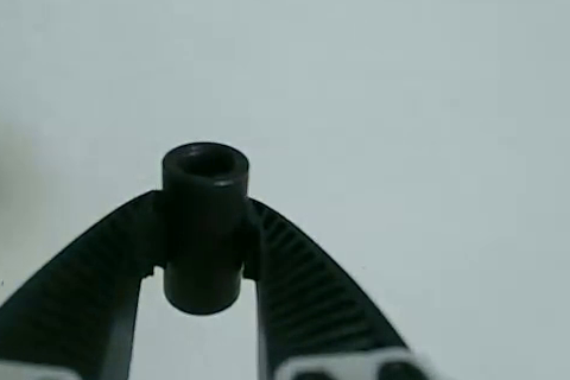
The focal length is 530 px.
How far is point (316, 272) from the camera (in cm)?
10.5
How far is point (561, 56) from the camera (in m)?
0.27
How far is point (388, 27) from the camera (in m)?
0.24
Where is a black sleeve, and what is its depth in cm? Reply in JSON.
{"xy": [204, 207], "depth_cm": 11.9}
